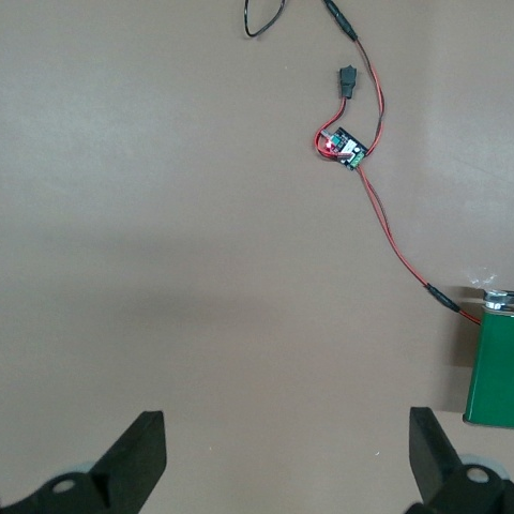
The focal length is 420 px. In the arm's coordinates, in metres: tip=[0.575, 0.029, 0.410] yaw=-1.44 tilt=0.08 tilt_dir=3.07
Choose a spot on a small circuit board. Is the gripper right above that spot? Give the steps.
Small circuit board: at (342, 144)
Spot straight below the gripper: (313, 255)
Gap right in the image ≈ 0.041 m
Gap up in the image ≈ 0.149 m
Image right, in the arm's axes = (cos(yaw), sin(yaw)) = (cos(-1.44), sin(-1.44)) = (0.130, -0.991)
Image up, in the arm's axes = (-sin(yaw), cos(yaw)) = (0.991, 0.130)
Move = gap right × image right + gap up × image up = 0.041 × (0.130, -0.991) + 0.149 × (0.991, 0.130) = (0.153, -0.021) m
New position = tip + move = (0.575, 0.029) + (0.153, -0.021) = (0.728, 0.008) m
Length of the move = √(0.153² + (-0.021)²) = 0.154 m
Lined up (within 0.02 m)? 0.154 ≥ 0.02, so no
